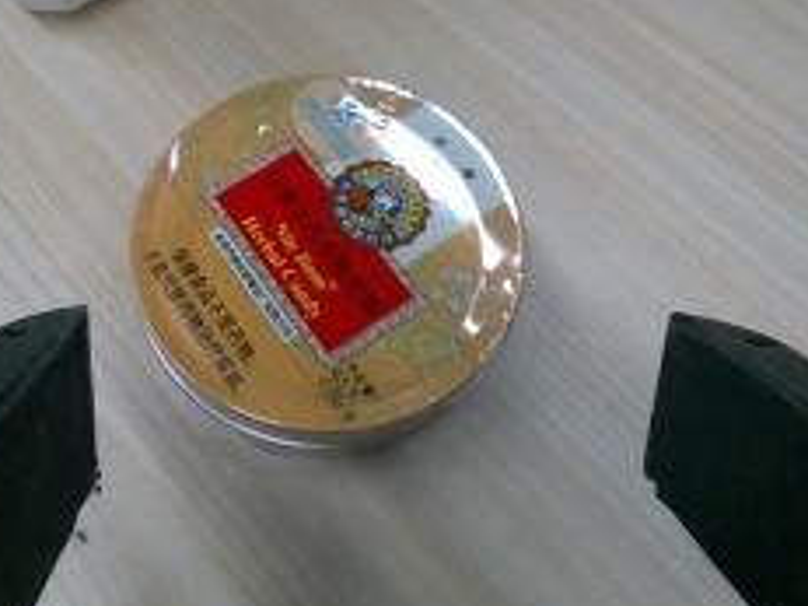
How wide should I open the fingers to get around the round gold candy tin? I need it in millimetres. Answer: 69
